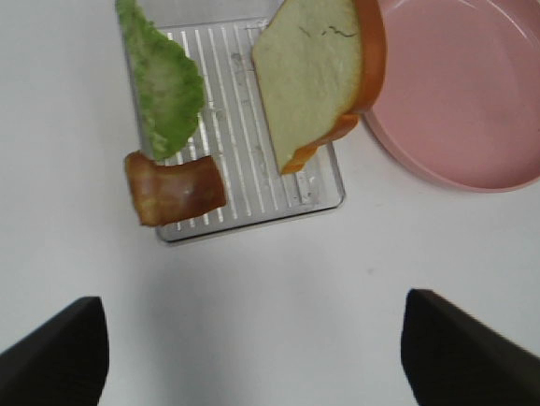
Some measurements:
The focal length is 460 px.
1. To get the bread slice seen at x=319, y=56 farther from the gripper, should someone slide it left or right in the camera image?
right
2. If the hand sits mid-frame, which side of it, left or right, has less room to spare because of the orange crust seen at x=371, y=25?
right
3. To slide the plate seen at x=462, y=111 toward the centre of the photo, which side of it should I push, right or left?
right
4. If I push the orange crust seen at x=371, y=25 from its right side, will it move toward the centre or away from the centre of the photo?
toward the centre
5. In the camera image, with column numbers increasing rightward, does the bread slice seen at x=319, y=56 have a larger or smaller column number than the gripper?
larger
